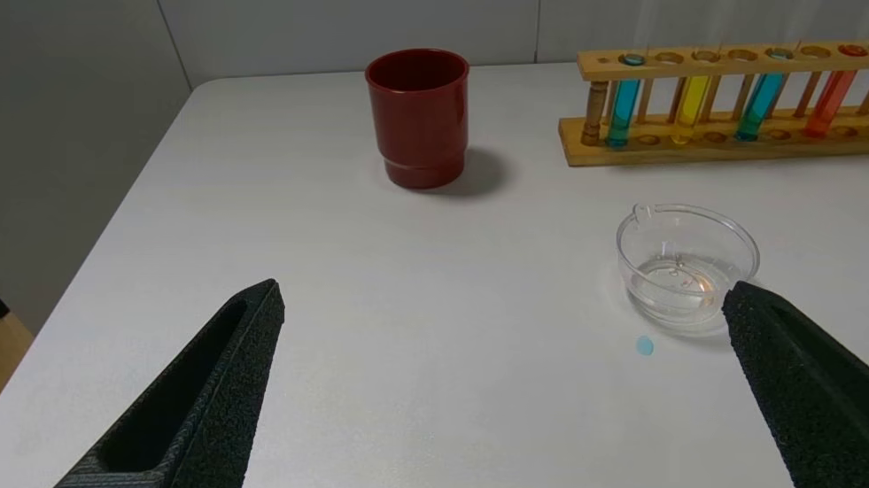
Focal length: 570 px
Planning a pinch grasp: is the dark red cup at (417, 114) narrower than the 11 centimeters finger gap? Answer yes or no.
Yes.
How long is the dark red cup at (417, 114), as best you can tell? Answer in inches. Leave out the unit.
4.6
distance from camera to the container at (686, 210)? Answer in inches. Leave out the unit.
15.9
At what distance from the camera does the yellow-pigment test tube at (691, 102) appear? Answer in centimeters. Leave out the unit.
49.0
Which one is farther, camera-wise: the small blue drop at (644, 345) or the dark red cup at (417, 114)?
dark red cup
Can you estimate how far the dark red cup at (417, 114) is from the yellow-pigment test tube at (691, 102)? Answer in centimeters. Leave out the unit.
24.1
